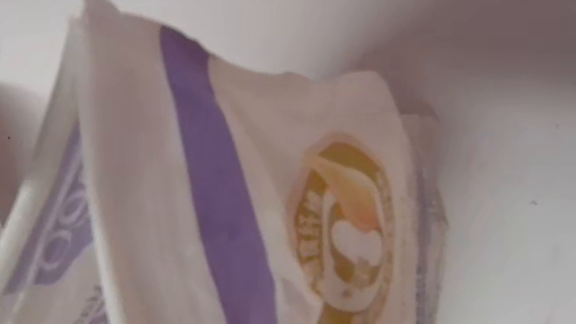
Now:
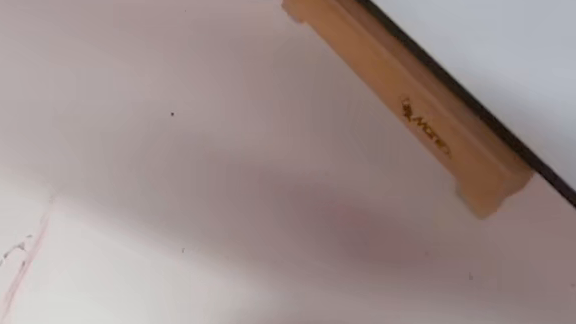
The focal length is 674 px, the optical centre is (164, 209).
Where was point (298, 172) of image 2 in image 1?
out of view
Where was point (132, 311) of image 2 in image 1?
out of view
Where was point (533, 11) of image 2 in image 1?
out of view
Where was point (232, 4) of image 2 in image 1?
out of view
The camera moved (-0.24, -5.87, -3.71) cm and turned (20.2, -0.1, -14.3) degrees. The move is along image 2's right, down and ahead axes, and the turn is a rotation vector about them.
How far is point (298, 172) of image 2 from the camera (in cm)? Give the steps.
In image 1: out of view, so can't triangulate
Depth by eye: about 38.3 cm
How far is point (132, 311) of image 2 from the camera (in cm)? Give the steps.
In image 1: out of view, so can't triangulate
Depth by eye: about 38.2 cm
